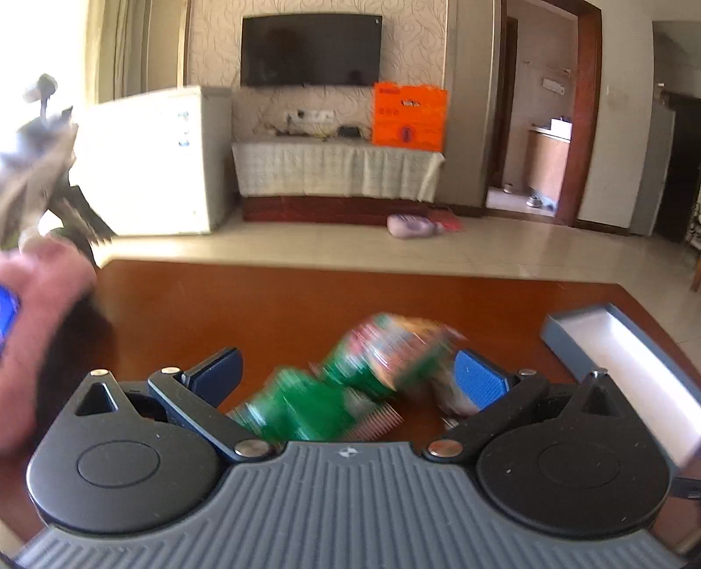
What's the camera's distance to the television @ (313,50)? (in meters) The television @ (313,50) sits about 1.834 meters away.
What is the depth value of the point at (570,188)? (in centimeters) Its depth is about 244.7 centimeters.
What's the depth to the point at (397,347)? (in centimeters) Looks like 30.8 centimeters.
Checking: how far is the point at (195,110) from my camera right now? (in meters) 1.494 meters from the camera.
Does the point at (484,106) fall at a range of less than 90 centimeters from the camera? no
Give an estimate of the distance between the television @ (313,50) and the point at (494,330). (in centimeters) My estimate is 216.2 centimeters.
